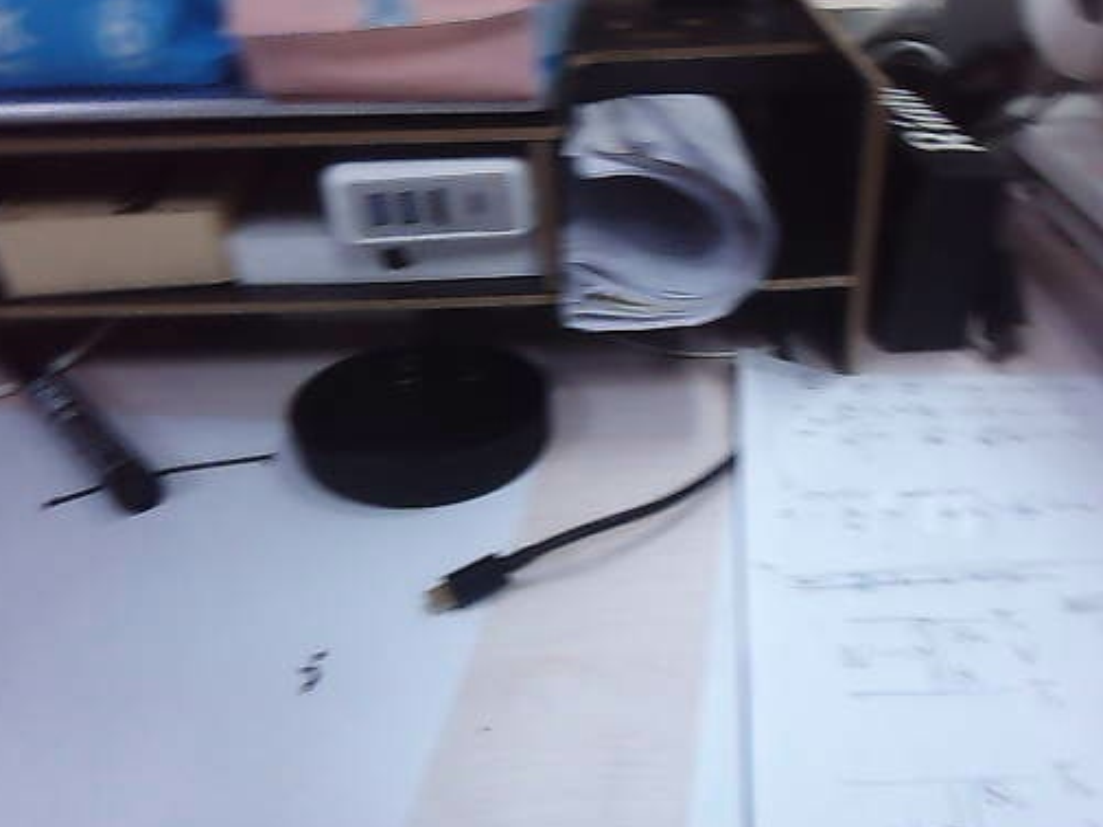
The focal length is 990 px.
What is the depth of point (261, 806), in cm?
25.5
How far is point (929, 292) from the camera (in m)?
0.438
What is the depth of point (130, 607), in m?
0.317
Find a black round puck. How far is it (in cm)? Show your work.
Position in the image: (423, 423)
Opposite edges: (295, 433), (546, 419)
Size in the image = sqrt((546 - 295)**2 + (433 - 419)**2) = 251 px
Actual size ~ 9.3 cm
Distance from the camera = focal length * actual size / size in the image = 990 * 9.3 / 251 = 36.7 cm
